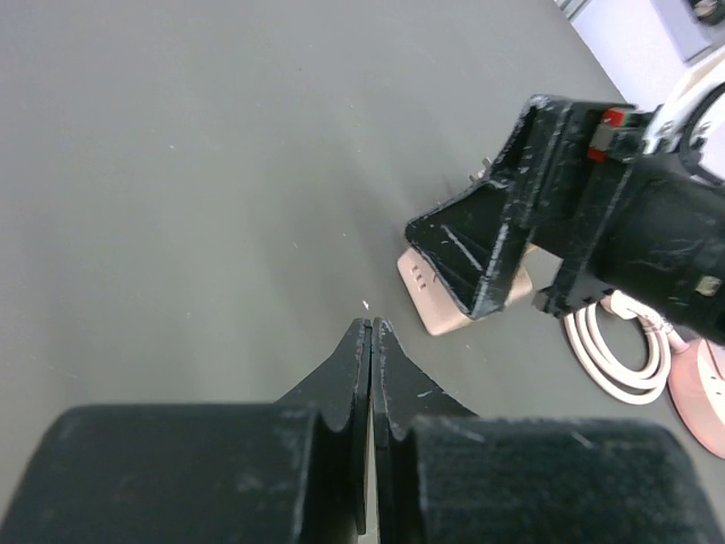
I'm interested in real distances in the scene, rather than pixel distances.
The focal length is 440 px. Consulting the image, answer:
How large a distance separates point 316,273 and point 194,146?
11.5 cm

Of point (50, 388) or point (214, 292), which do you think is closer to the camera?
point (50, 388)

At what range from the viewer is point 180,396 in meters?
0.218

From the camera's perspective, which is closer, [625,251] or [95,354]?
[625,251]

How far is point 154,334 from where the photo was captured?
0.226m

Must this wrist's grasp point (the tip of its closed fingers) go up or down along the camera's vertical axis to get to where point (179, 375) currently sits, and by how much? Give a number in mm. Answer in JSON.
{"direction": "down", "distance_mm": 33}

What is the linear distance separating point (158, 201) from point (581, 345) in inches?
12.61

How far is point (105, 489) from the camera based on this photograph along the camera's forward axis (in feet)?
0.099

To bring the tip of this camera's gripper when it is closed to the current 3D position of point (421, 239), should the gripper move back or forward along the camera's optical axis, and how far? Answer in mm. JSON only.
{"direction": "forward", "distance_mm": 101}

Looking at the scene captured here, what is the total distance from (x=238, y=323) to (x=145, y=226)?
3.02 inches

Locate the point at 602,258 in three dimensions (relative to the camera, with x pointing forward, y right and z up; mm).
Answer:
(192, 102, 6)

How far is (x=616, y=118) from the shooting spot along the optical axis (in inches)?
6.59

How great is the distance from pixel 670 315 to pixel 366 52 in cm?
34.4

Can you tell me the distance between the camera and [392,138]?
1.212 feet

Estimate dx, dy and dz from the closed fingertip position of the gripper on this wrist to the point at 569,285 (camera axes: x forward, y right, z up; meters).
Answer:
(0.046, 0.088, 0.014)

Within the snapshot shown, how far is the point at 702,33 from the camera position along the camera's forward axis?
163 millimetres

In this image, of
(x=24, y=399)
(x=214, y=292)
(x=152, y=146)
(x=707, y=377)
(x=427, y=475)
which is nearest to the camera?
(x=427, y=475)

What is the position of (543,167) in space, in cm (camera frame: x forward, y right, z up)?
(16.5, 6.6, 4.0)

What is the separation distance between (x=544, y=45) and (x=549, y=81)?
0.077m

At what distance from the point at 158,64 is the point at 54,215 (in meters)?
0.137

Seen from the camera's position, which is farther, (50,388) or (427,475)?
(50,388)

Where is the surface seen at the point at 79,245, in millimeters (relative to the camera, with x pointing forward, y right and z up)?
(229, -151, 14)

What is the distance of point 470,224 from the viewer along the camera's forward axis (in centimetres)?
21.9

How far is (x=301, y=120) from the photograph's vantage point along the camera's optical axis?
0.335 m

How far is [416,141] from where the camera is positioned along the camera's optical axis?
1.253 ft

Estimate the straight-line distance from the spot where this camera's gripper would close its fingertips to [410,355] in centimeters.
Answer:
14.2

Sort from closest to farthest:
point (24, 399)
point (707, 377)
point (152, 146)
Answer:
point (24, 399) → point (152, 146) → point (707, 377)
